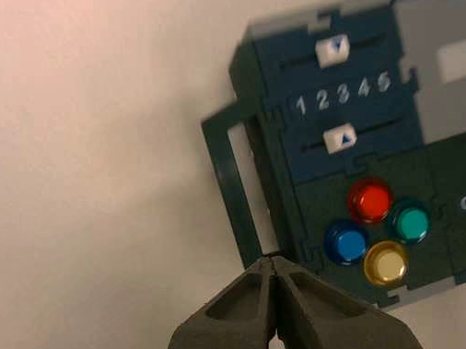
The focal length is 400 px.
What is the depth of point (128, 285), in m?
0.35
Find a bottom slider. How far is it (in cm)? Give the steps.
Location: (339, 138)
Endpoints: (325, 143), (356, 133)
Span in the image = sqrt((356 - 325)^2 + (143 - 133)^2) = 33 px
Physical span ≈ 2.0 cm
Distance = focal length * physical span / span in the image = 400 * 2.0 / 33 = 24.2 cm
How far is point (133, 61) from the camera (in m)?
0.33
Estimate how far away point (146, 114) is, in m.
0.33
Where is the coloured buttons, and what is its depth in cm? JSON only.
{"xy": [367, 202], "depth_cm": 26.7}
